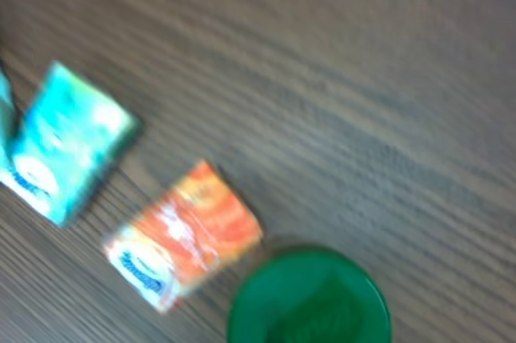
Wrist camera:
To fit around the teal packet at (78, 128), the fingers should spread 5cm.
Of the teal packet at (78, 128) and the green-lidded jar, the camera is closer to the green-lidded jar.
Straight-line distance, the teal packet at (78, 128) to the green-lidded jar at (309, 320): 15cm.
